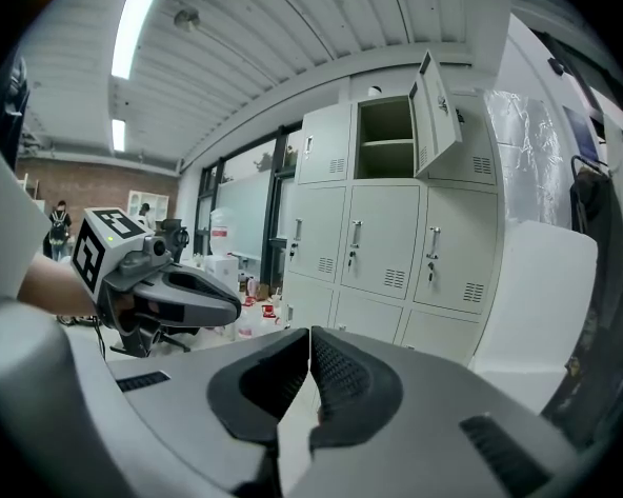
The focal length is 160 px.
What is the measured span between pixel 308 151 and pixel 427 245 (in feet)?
2.321

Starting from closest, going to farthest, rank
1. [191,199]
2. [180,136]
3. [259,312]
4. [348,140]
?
1. [348,140]
2. [259,312]
3. [180,136]
4. [191,199]

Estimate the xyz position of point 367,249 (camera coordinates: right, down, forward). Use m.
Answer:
(0.223, 0.000, 0.612)

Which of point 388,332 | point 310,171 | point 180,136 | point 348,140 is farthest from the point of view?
point 180,136

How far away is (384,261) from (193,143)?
13.731ft

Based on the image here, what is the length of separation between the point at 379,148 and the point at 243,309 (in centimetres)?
161.8

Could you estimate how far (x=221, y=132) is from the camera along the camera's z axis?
6.891 ft

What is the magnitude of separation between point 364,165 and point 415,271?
567mm

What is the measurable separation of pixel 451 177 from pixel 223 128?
307.5 centimetres

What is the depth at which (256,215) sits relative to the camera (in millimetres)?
2168

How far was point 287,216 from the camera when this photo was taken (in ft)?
6.140

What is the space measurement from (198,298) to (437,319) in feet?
2.276

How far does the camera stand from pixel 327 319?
71.4cm

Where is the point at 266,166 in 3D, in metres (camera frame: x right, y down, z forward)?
(-0.638, -1.177, 2.084)

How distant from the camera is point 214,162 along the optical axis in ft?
9.913

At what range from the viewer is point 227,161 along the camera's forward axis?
2747mm

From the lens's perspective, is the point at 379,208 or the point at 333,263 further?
the point at 333,263

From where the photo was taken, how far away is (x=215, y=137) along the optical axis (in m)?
2.223

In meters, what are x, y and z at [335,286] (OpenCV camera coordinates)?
(0.105, 0.168, 0.693)

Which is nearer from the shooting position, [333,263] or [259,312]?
[333,263]

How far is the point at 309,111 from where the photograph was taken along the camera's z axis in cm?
151.3

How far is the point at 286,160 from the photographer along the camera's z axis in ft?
6.099

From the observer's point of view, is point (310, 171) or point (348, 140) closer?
point (348, 140)
